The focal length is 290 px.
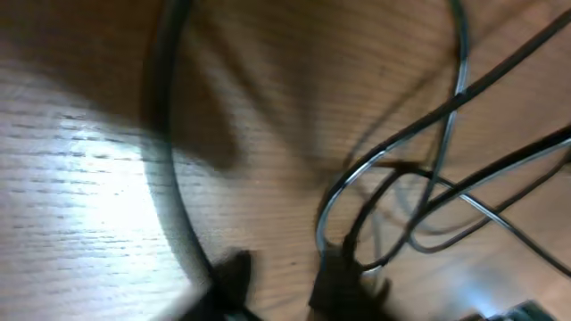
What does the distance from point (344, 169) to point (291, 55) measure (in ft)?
0.201

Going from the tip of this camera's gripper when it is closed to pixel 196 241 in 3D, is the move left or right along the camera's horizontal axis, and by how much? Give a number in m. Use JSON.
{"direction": "left", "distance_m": 0.037}

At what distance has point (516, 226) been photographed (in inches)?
11.45

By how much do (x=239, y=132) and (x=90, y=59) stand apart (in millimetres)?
45

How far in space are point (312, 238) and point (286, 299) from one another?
0.056m

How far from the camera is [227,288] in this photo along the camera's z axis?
6.6 cm

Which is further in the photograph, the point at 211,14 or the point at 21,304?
the point at 21,304

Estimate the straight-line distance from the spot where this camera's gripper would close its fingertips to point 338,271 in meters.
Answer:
0.025

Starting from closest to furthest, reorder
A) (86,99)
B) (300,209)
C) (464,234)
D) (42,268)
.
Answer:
(86,99), (42,268), (300,209), (464,234)

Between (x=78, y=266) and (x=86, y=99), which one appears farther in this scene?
(x=78, y=266)

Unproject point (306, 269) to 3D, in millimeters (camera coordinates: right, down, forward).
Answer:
(11, 64, 171)

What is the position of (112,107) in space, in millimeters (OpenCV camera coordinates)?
(-47, -14, 78)

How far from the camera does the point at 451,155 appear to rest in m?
0.162

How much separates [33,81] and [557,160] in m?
0.326

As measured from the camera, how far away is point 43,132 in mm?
75

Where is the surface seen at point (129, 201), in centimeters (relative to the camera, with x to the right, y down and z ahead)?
(-5.3, 1.3, 9.7)

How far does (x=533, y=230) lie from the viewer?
0.328 metres

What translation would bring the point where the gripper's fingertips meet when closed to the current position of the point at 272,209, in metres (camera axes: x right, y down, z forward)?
(-0.006, -0.012, 0.033)

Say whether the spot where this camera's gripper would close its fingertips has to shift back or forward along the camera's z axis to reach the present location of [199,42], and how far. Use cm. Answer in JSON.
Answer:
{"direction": "back", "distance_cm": 1.8}

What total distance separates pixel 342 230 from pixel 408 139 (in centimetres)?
6.1

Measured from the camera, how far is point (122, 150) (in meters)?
0.086

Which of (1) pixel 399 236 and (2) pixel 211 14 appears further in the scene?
(1) pixel 399 236

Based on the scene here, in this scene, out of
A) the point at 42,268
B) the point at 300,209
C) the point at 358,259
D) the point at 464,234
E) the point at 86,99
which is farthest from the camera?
the point at 464,234

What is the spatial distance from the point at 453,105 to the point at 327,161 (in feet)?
0.225

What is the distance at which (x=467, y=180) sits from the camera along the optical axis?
185mm

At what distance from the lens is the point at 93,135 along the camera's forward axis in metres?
0.080

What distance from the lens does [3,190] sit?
7.9cm
